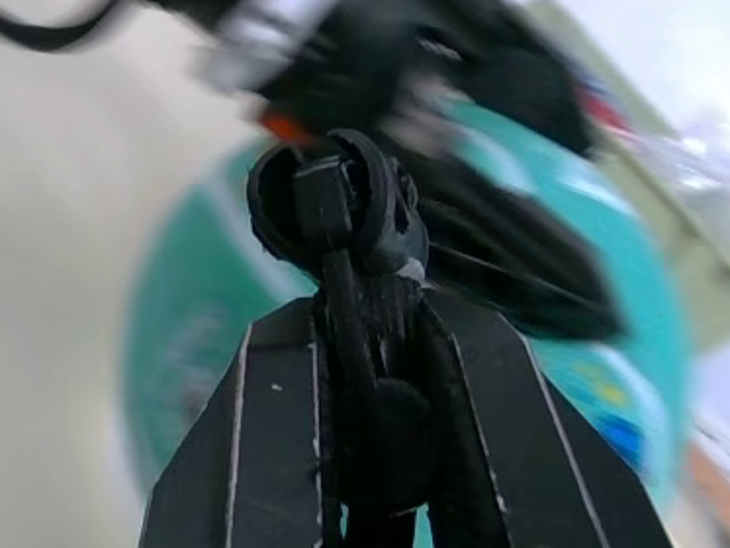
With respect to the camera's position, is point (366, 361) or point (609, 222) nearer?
point (366, 361)

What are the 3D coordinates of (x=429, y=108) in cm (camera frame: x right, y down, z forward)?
(1.4, -3.8, 17.7)

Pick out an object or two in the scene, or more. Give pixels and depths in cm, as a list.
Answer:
- hose fitting [337, 210]: 9.3 cm

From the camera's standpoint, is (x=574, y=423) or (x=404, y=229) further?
(x=404, y=229)

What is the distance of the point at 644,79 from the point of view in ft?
2.524

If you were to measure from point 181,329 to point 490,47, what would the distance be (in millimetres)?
104

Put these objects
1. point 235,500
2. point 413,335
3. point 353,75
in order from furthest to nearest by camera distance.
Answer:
point 353,75 → point 413,335 → point 235,500

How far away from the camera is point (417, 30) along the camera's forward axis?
170 mm

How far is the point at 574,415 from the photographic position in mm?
70

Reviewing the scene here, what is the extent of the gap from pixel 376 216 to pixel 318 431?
0.035m

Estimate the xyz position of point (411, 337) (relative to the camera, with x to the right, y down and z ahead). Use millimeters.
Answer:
(5, 7, 88)

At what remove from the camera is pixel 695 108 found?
748 millimetres

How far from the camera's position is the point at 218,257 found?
19.2 centimetres

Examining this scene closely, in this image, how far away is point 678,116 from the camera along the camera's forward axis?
0.755 meters

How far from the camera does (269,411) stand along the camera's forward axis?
6.9 centimetres

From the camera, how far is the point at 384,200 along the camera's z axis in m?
0.096

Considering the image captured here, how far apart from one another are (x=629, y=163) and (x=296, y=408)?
1.593 feet
